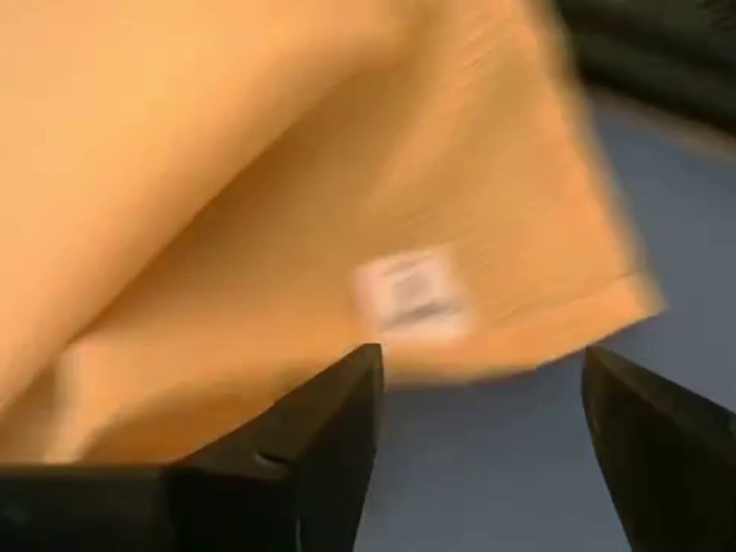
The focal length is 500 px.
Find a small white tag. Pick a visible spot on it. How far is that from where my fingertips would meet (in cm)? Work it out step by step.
Where the fingertips would meet: at (489, 363), depth: about 10.9 cm
Small white tag: at (413, 301), depth: about 13.6 cm
Forward = object depth - fingertip depth = 13.6 - 10.9 = 2.7 cm
Right of the fingertips: about -1.8 cm
Down from the fingertips: about -1.3 cm
Straight-line distance = sqrt(forward^2 + right^2 + down^2) = sqrt(2.7^2 + (-1.8)^2 + (-1.3)^2) = 3.5 cm
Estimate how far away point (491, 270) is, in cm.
13.8
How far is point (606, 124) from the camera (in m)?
0.149
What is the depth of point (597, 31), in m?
0.143
